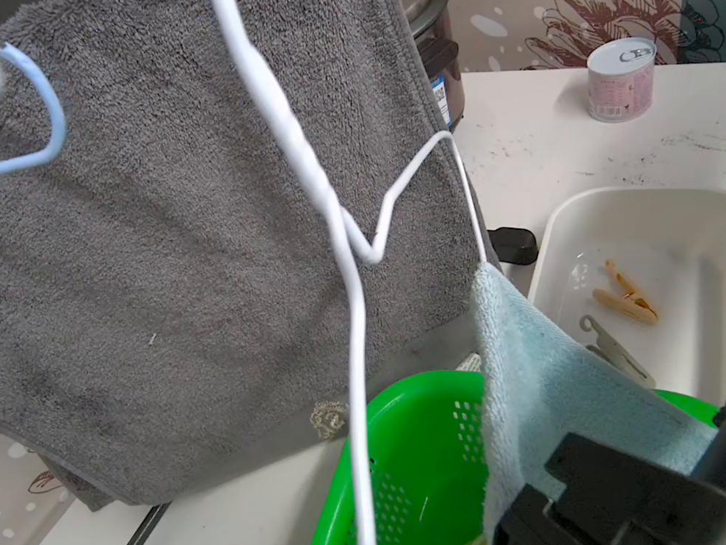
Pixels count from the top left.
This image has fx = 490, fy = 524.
Query: I'd like to know which is nearer the camera: the point at (671,266) or the point at (53,88).
Result: point at (53,88)
Query: I'd like to know which is nearer the camera: the point at (461,236) or the point at (615,197).
Result: point at (461,236)
Query: I'd like to know which is nearer the camera: the point at (493,81) or the white bin seen at (646,200).
Result: white bin seen at (646,200)
Query: I'd like to know which is nearer the camera: the point at (605,134) or the point at (282,530).
Result: point at (282,530)
Query: I need the actual distance from the point at (493,81) to the white bin seen at (646,200), not the on-screen one. (Unit: centimeters)
Result: 41.8
Query: For the log: distance between the point at (461,236) and the point at (53,88), in centimeters?
Result: 27.4
Query: Distance from the point at (282,530) to the point at (615,197), in centimeters?
Result: 42.9
Query: Please estimate how far the point at (671,266) lies from the point at (605,134). (Unit: centimeters)
Result: 22.6
